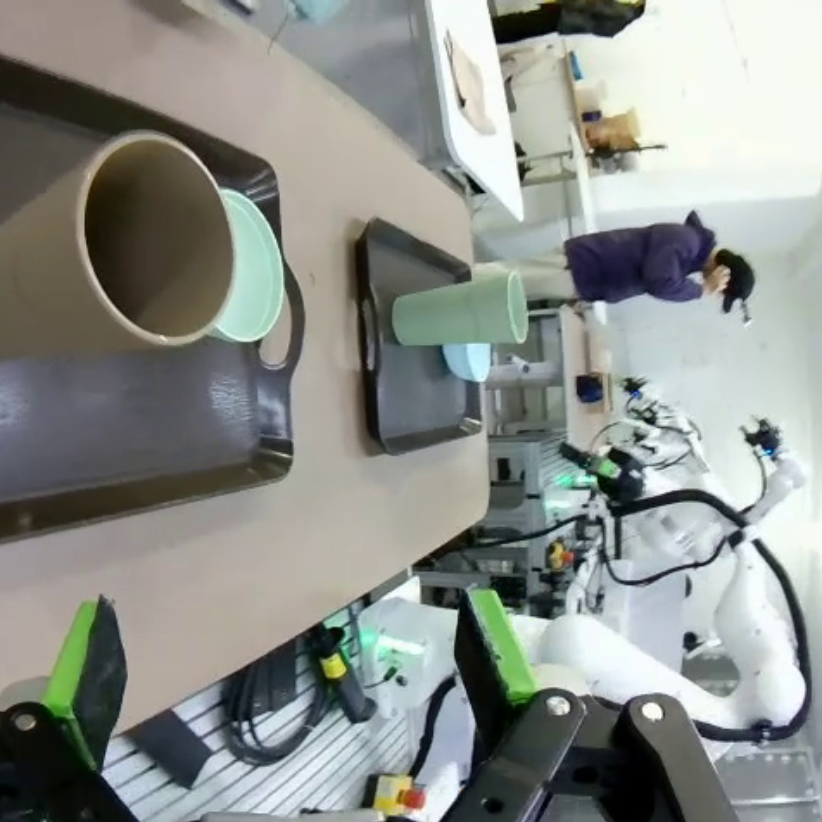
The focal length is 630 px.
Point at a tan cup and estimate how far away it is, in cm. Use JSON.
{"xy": [114, 259], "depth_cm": 31.2}
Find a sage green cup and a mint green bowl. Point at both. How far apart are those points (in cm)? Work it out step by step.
Sage green cup: pixel (482, 309), depth ≈ 72.0 cm
Mint green bowl: pixel (252, 309), depth ≈ 46.8 cm
Difference across the image ≈ 24.1 cm
Depth difference = 72.0 - 46.8 = 25.2 cm
Straight-line distance = √(difference across the image² + depth difference²) = √(24.1² + 25.2²) = 34.9 cm
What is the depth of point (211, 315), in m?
0.264
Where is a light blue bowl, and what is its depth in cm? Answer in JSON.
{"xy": [467, 361], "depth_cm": 90.7}
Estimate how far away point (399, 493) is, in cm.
80.9
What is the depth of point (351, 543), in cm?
69.6
